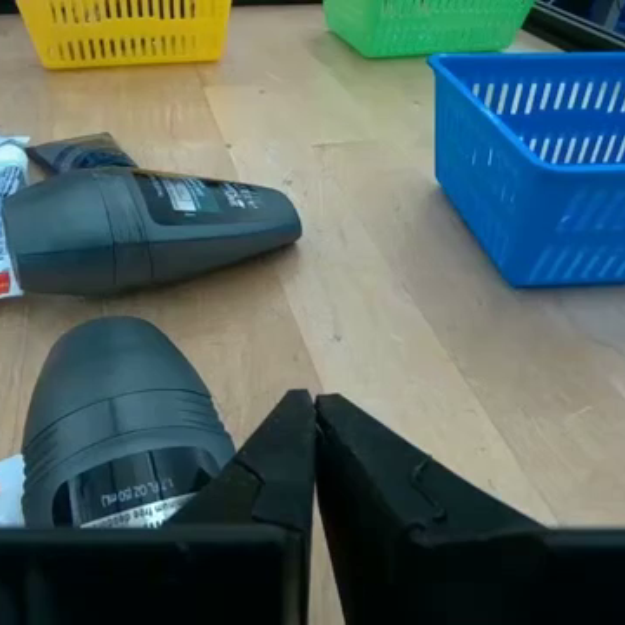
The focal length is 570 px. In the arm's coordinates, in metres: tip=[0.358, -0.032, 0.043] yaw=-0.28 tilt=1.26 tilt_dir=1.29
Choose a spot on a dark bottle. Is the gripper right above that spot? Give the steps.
Dark bottle: at (191, 466)
Going straight down, the gripper lands at: (296, 553)
Offset right in the image ≈ -0.022 m
Offset up in the image ≈ -0.005 m (measured in the arm's xy plane; from this camera angle, the point appears above the landing spot)
Image right, in the arm's axes = (cos(yaw), sin(yaw)) = (cos(-0.28), sin(-0.28)) = (0.961, -0.276)
Image up, in the arm's axes = (-sin(yaw), cos(yaw)) = (0.276, 0.961)
Move = offset right × image right + offset up × image up = -0.022 × (0.961, -0.276) + (-0.005) × (0.276, 0.961) = (-0.023, 0.001) m
New position = tip + move = (0.358, -0.032) + (-0.023, 0.001) = (0.335, -0.031) m
Length of the move = √((-0.023)² + 0.001²) = 0.023 m
Lined up (within 0.02 m)? 0.023 ≥ 0.02, so no
